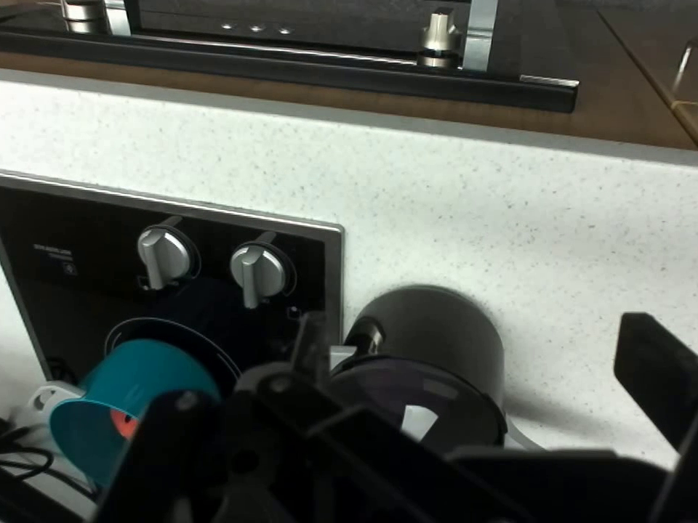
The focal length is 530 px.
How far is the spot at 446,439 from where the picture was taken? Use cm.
Approx. 30.5 centimeters.
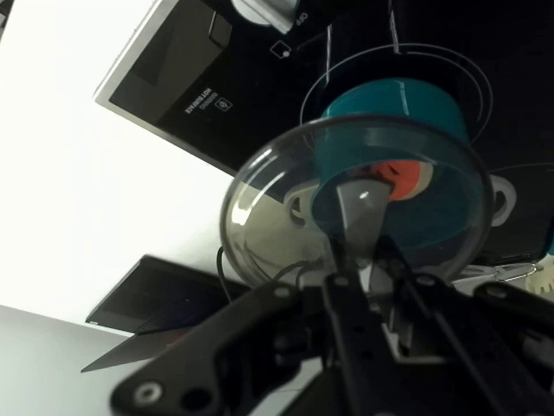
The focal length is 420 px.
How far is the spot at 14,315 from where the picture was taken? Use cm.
Approx. 89.0 centimeters.
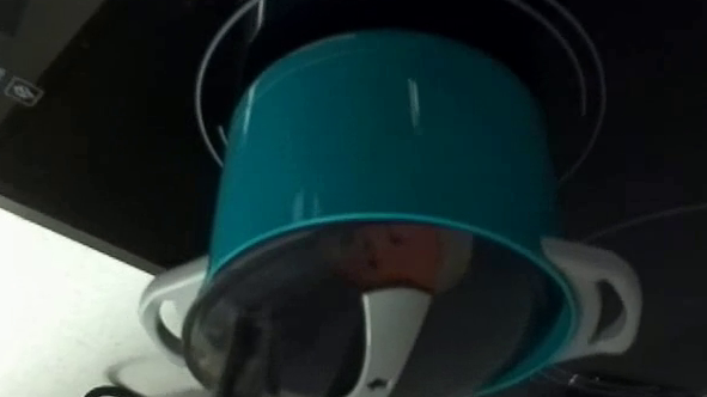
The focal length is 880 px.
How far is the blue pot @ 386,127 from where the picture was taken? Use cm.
Approx. 24.0 centimeters.
